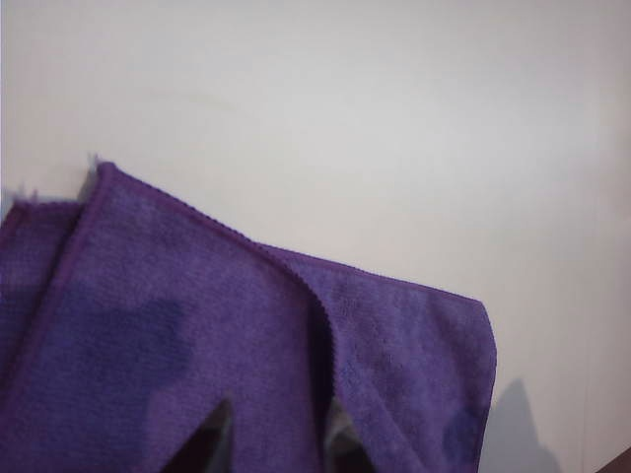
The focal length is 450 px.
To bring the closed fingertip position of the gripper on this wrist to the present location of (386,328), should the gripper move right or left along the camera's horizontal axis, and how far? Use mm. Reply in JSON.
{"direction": "right", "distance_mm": 43}

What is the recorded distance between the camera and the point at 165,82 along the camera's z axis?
0.17 metres

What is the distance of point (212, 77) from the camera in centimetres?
17.9

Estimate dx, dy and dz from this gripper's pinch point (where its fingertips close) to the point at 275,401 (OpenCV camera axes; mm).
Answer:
(-12, 33, 98)

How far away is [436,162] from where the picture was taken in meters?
0.29

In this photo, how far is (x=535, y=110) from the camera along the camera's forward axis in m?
0.39

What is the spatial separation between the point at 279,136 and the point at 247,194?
0.03 metres

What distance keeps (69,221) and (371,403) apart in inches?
6.57

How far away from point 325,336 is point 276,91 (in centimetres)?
11.6

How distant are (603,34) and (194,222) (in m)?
0.55

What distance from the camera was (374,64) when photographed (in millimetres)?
245

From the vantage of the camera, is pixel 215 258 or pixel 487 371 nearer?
pixel 215 258

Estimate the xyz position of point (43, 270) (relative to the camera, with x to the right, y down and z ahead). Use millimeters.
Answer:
(-80, 9, 129)

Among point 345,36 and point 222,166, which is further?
point 345,36

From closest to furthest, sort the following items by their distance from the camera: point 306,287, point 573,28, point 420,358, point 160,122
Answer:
point 160,122
point 306,287
point 420,358
point 573,28

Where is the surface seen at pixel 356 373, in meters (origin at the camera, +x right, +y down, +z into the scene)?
(0.016, 0.069, 0.227)

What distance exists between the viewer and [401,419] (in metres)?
0.25

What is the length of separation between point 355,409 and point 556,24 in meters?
0.40

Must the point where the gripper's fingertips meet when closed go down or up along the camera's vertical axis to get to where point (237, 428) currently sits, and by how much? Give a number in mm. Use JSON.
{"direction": "down", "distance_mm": 38}

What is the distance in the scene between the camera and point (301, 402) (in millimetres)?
204

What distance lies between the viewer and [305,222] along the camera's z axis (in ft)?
0.69

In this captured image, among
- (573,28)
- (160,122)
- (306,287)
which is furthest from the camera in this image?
(573,28)

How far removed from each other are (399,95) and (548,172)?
21.5 cm

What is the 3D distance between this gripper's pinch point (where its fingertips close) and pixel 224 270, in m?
0.09

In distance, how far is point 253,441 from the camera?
7.29 inches

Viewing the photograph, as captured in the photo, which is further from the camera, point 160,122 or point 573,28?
point 573,28

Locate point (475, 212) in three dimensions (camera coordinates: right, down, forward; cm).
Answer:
(10.8, -1.8, 32.0)
